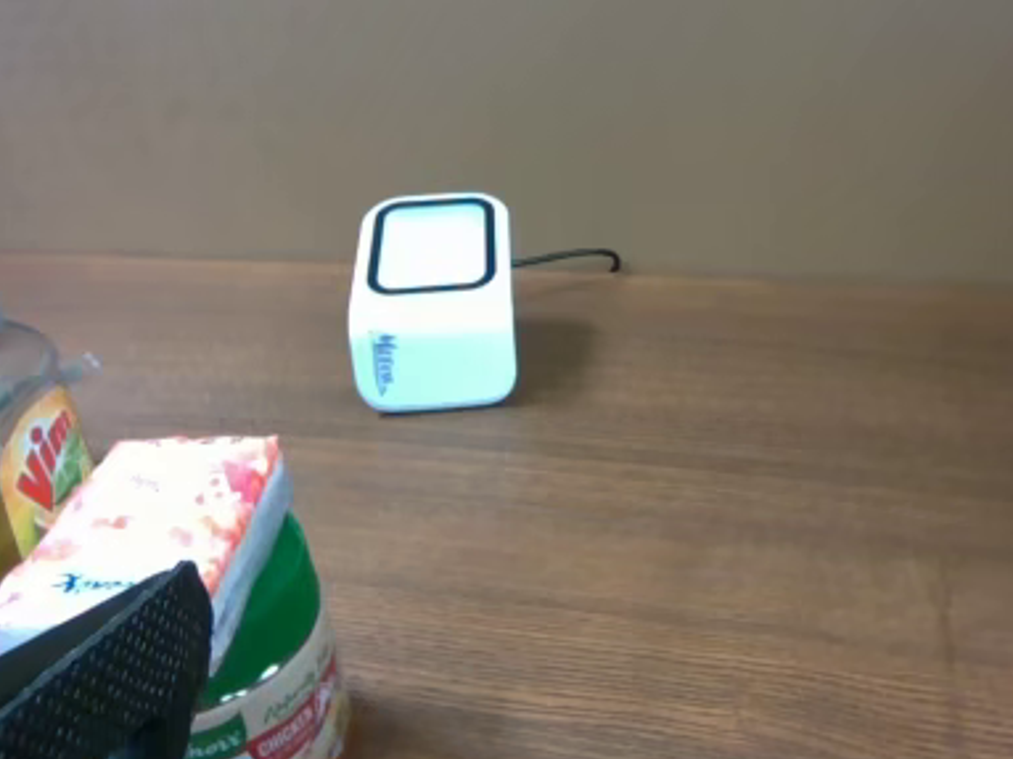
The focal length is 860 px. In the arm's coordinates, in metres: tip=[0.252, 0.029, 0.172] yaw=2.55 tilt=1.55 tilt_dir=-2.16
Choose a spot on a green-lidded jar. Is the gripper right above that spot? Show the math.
Green-lidded jar: pixel (271, 723)
Going straight down, the gripper lands: below the picture
Gap right in the picture ≈ -0.105 m
Gap up in the picture ≈ 0.097 m
Picture right, in the arm's axes = (cos(yaw), sin(yaw)) = (cos(2.55), sin(2.55)) = (-0.830, 0.558)
Picture up, in the arm's axes = (-sin(yaw), cos(yaw)) = (-0.558, -0.830)
Move = gap right × picture right + gap up × picture up = -0.105 × (-0.830, 0.558) + 0.097 × (-0.558, -0.830) = (0.033, -0.139) m
Target = tip + move = (0.252, 0.029) + (0.033, -0.139) = (0.285, -0.110) m
Length of the move = √(0.033² + (-0.139)²) = 0.143 m
Lined up (within 0.02 m)? 0.143 ≥ 0.02, so no
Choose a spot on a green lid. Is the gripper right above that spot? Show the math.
Green lid: pixel (281, 609)
Going straight down, the gripper lands: below the picture
Gap right in the picture ≈ -0.102 m
Gap up in the picture ≈ 0.113 m
Picture right, in the arm's axes = (cos(yaw), sin(yaw)) = (cos(2.55), sin(2.55)) = (-0.830, 0.558)
Picture up, in the arm's axes = (-sin(yaw), cos(yaw)) = (-0.558, -0.830)
Move = gap right × picture right + gap up × picture up = -0.102 × (-0.830, 0.558) + 0.113 × (-0.558, -0.830) = (0.022, -0.151) m
Target = tip + move = (0.252, 0.029) + (0.022, -0.151) = (0.274, -0.122) m
Length of the move = √(0.022² + (-0.151)²) = 0.153 m
Lined up (within 0.02 m)? 0.153 ≥ 0.02, so no
